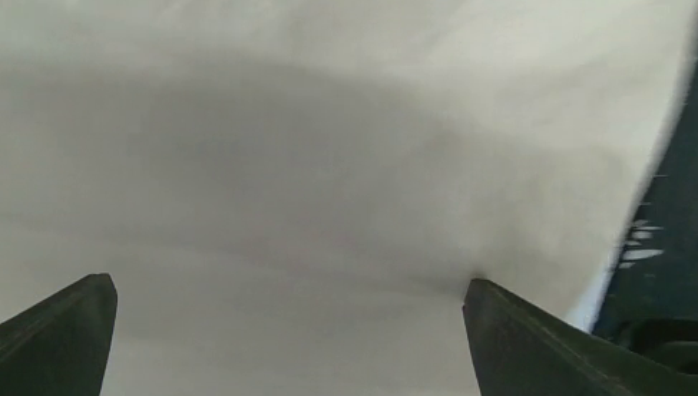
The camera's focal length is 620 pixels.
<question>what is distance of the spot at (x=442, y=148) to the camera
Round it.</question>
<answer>The distance between the lens and the spot at (x=442, y=148) is 16 cm.</answer>
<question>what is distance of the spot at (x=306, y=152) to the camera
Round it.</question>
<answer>The distance between the lens and the spot at (x=306, y=152) is 16 cm.</answer>
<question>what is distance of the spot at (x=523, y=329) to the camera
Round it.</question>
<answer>The distance between the lens and the spot at (x=523, y=329) is 11 cm.</answer>
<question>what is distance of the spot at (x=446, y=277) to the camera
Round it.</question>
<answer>The distance between the lens and the spot at (x=446, y=277) is 18 cm.</answer>
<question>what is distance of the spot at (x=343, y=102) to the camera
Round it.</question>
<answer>The distance between the lens and the spot at (x=343, y=102) is 15 cm.</answer>
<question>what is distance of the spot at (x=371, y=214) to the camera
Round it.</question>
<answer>The distance between the lens and the spot at (x=371, y=214) is 17 cm.</answer>
